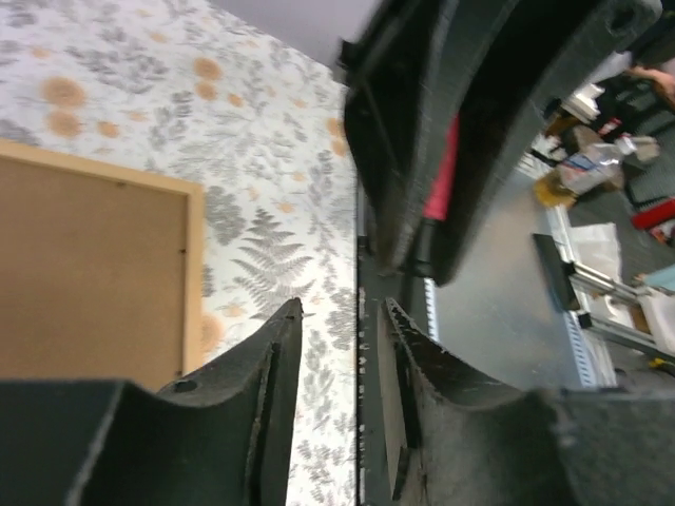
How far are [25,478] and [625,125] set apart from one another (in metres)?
4.187

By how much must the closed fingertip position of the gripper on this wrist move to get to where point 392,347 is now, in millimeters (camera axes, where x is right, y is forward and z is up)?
(14, -52, -2)

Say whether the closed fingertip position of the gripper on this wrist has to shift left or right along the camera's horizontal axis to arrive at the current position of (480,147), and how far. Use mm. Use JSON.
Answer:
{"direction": "right", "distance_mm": 56}

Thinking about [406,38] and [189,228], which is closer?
[406,38]

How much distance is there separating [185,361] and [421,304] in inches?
12.80

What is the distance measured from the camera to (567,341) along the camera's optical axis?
2.451ft

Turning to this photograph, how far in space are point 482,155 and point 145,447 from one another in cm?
15.5

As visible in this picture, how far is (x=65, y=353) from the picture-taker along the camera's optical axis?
324 mm

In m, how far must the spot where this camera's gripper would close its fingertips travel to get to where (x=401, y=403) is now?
0.076

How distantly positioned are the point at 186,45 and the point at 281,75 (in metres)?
0.140

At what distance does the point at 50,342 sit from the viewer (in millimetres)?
322

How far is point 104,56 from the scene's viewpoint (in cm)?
46.8

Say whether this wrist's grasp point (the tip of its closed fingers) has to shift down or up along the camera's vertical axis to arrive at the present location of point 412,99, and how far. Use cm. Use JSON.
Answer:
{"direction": "up", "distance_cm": 8.0}

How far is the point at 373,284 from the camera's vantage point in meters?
0.544

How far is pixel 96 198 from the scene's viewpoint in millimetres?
387

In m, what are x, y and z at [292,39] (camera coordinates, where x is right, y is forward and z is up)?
(-0.085, 0.681, 0.356)

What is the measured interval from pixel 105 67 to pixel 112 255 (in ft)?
0.778

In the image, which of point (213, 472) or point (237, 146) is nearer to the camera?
point (213, 472)

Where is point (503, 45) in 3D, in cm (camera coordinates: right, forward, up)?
(6.1, 15.7, 8.0)

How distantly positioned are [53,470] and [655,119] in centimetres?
473.4

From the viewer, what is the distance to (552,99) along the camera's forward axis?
0.493 ft

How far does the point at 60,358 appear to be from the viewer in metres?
0.321

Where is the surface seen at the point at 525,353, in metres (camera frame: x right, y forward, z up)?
(0.292, 0.661, -0.160)

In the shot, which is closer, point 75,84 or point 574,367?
point 75,84

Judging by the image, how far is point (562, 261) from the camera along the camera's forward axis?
0.841 metres

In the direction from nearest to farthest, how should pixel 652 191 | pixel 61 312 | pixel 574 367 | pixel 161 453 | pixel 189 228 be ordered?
pixel 161 453 → pixel 61 312 → pixel 189 228 → pixel 574 367 → pixel 652 191

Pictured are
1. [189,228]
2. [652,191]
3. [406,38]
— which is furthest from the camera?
[652,191]
